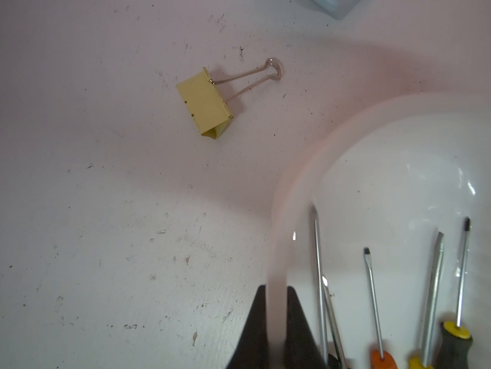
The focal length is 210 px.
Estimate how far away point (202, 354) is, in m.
0.18
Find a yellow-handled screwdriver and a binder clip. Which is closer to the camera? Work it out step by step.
Yellow-handled screwdriver: at (458, 340), depth ≈ 14.4 cm
Binder clip: at (206, 104), depth ≈ 18.3 cm
Depths: 14.4 < 18.3
Answer: yellow-handled screwdriver
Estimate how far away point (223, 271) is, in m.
0.19
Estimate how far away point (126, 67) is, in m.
0.22
